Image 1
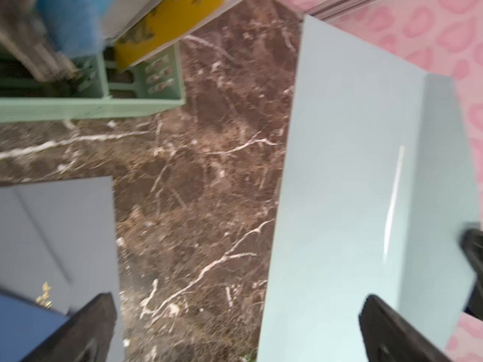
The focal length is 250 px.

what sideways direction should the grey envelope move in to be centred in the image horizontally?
right
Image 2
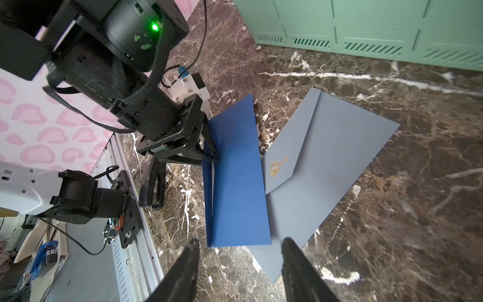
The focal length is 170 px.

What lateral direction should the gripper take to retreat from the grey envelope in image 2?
left
